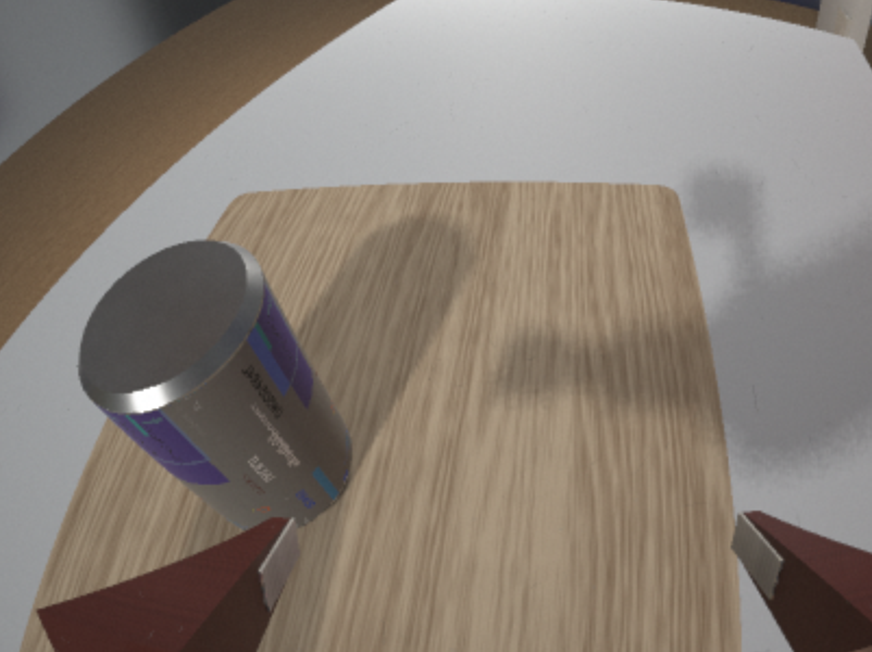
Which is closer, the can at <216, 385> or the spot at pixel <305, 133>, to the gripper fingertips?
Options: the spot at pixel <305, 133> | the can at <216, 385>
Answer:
the can at <216, 385>
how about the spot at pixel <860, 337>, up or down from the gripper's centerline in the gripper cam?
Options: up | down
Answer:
up
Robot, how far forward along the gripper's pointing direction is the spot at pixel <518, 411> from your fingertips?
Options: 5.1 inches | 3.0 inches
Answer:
5.1 inches
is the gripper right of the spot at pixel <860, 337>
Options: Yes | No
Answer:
No
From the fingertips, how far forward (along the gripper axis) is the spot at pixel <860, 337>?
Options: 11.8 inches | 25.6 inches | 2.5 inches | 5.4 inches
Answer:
5.4 inches
